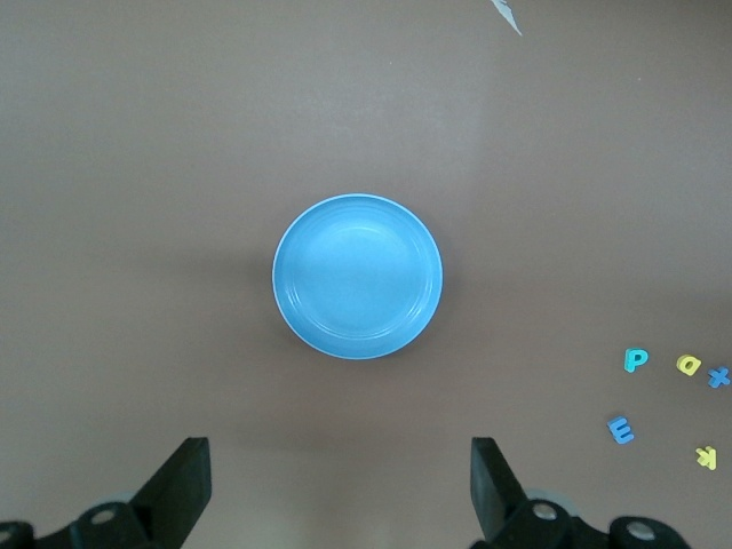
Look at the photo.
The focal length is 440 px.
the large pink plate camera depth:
Large pink plate not found
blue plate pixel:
<356, 277>
